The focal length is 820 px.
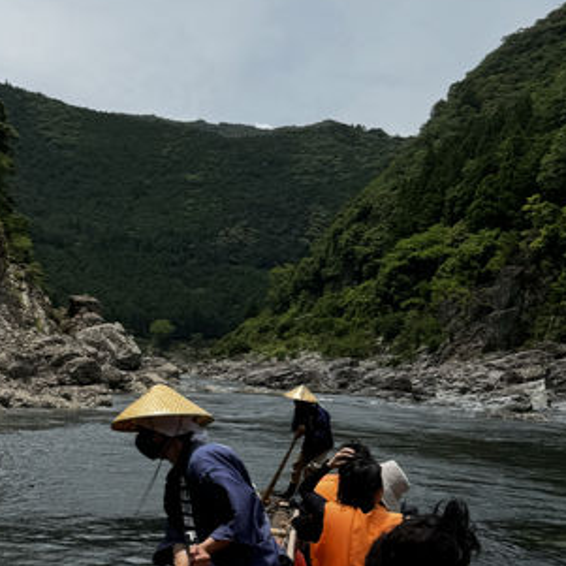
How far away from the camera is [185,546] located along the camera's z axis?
4.44 meters

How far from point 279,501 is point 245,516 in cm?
800

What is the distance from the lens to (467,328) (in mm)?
64734

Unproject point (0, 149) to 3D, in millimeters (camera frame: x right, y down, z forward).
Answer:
(-19568, -9275, 54698)

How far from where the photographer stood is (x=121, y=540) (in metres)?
11.4

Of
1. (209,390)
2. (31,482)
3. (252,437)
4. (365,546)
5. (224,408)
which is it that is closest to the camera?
(365,546)

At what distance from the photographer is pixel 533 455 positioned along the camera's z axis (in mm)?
22751

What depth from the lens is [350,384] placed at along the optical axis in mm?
57054

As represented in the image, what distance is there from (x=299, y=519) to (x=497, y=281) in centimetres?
6061

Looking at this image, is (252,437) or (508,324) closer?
(252,437)

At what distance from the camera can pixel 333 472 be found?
6.62 meters

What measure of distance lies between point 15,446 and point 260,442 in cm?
776

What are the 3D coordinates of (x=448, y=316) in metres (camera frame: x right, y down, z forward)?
(13.18, 2.79, 69.01)

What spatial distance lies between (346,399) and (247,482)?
43.3 metres

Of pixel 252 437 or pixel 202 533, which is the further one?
pixel 252 437

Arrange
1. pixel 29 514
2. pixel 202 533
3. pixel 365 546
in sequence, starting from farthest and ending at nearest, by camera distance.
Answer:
1. pixel 29 514
2. pixel 365 546
3. pixel 202 533

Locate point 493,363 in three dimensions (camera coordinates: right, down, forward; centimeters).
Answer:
(1281, 504, 5295)

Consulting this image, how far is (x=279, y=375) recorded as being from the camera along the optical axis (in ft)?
214

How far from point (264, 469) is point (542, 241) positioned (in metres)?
47.4

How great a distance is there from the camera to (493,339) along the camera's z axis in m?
61.0

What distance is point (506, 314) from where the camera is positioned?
6136cm

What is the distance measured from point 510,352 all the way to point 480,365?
18.8ft

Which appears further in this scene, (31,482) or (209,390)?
(209,390)
